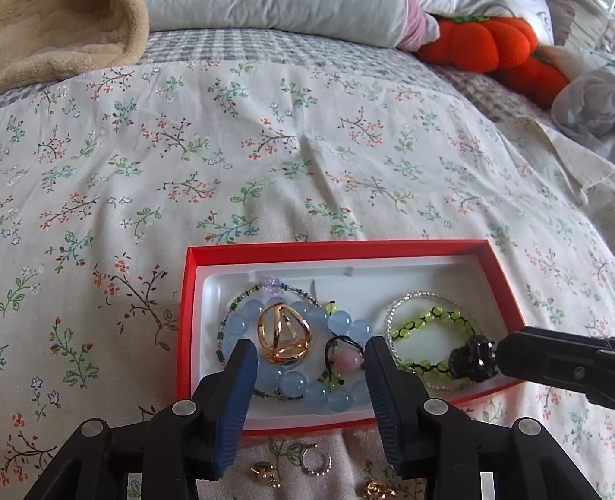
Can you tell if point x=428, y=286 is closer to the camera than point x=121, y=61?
yes
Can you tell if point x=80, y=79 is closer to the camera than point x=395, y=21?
yes
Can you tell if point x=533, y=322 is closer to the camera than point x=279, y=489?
no
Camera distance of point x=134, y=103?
about 28.9 centimeters
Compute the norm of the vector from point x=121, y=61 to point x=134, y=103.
about 6.9 centimeters
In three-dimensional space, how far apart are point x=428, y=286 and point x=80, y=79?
about 41.7 centimeters
